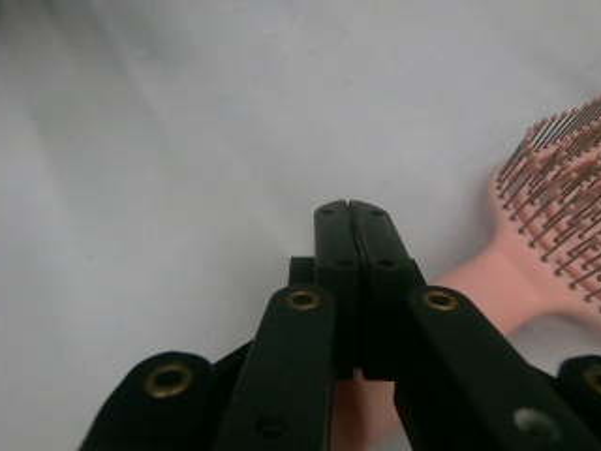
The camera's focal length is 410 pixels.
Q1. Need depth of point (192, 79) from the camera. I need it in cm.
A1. 16.7 cm.

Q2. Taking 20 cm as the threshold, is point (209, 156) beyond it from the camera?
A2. no

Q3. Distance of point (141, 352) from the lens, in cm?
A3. It's about 11.2 cm away.

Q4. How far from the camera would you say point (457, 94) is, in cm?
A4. It's roughly 17.0 cm from the lens.

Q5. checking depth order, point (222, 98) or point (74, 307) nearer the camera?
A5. Should be point (74, 307).

